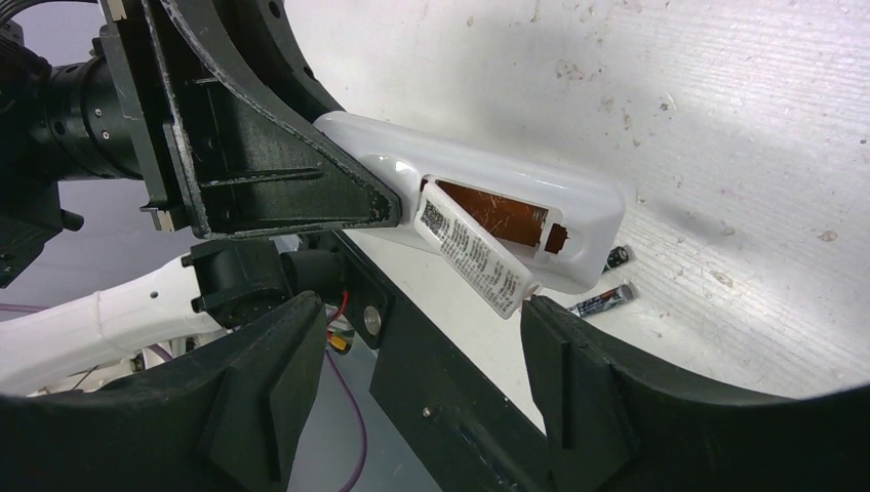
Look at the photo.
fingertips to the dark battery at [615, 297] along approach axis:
5.7 centimetres
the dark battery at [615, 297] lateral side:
Right
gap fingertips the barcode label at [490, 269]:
2.6 centimetres
